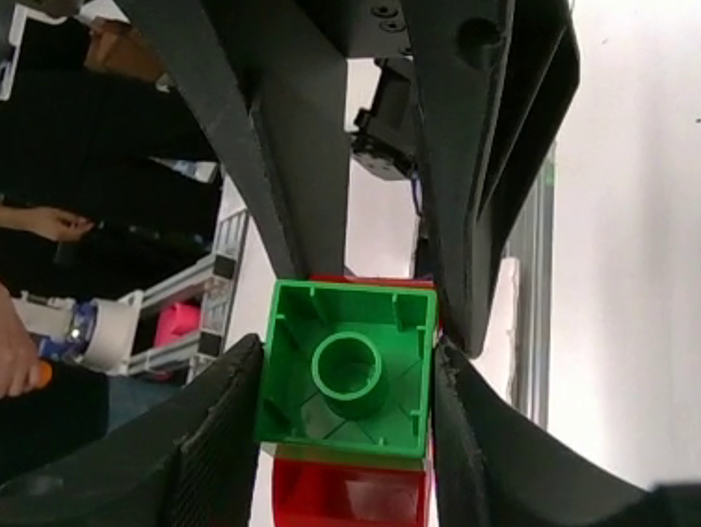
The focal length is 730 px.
Camera-to-red brick near (352,505) range? Answer in a sentence.
Its depth is about 14.0 centimeters.
From the camera's point of view, is the green brick near (346,373) more than 6 centimeters away?
Yes.
Has the point at (504,321) got more than 30 centimeters of space between it and the camera?
Yes.
For this image, determine the depth of the point at (196,43). Tell me briefly.
Close to 14.2 centimeters.
Please determine how far apart the red brick near (352,505) and the green brick near (346,373) are. Answer in a sentence.
They're about 2.6 centimeters apart.
Depth of the point at (261,218) from the viewer? Tell me briefly.
Depth: 16.7 centimeters.
In this image, which is closer: the point at (380,522) or the point at (101,263)? Answer in a sentence.
The closer one is the point at (380,522).
Compare the point at (519,38) with the point at (136,250): which one is closer to the camera? Answer in a sentence.
That would be the point at (519,38).
